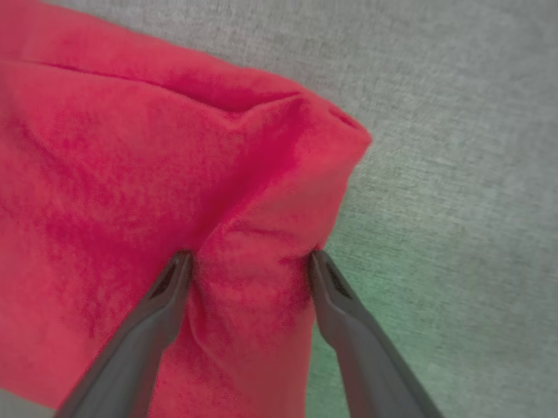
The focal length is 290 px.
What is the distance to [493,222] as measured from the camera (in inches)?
4.24

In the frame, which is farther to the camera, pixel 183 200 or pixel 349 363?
pixel 183 200

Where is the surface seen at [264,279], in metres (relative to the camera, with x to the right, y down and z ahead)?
(-0.005, 0.023, 0.096)

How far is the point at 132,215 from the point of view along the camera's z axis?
0.330ft

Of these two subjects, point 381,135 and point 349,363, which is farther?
point 381,135

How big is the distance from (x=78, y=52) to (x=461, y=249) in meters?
0.153

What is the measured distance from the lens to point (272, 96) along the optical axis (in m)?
0.094

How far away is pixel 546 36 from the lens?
10.6cm

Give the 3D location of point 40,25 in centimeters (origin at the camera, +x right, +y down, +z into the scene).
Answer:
(-8.7, -6.8, 9.3)

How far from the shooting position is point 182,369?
103mm

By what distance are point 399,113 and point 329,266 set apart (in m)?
0.057

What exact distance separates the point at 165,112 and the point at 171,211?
0.034 metres

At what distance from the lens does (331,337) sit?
0.082 m

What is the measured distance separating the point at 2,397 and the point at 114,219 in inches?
4.63

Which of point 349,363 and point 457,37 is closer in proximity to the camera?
point 349,363

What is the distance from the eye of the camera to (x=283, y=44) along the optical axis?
0.329 ft

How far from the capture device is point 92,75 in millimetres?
93

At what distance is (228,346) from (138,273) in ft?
0.139

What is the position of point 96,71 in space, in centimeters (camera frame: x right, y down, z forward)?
(-6.5, -5.0, 9.5)

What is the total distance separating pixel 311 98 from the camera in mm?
91

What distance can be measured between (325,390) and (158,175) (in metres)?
0.101
